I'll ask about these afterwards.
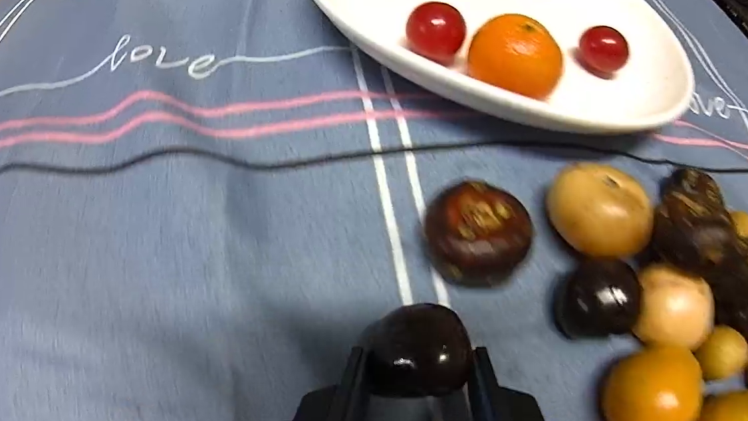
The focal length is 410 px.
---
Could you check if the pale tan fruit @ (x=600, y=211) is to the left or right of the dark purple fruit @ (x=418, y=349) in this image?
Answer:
right
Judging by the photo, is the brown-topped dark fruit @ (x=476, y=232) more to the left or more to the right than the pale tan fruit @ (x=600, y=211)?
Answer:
left
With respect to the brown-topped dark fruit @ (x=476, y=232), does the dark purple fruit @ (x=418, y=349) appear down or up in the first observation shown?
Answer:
down
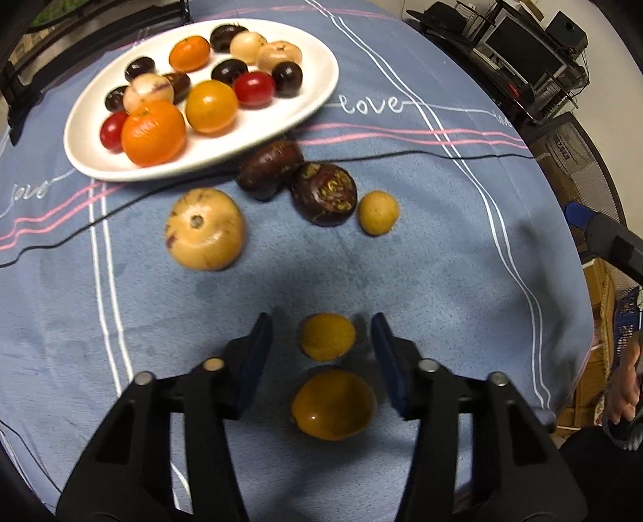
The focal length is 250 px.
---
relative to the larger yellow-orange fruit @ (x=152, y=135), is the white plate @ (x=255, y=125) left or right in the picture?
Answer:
right
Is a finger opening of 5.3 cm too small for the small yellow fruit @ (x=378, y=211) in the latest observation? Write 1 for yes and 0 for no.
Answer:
0
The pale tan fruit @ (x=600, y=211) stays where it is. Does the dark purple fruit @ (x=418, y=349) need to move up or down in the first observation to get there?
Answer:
up
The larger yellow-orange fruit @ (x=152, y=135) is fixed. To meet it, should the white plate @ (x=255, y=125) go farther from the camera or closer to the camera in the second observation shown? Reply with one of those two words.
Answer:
closer
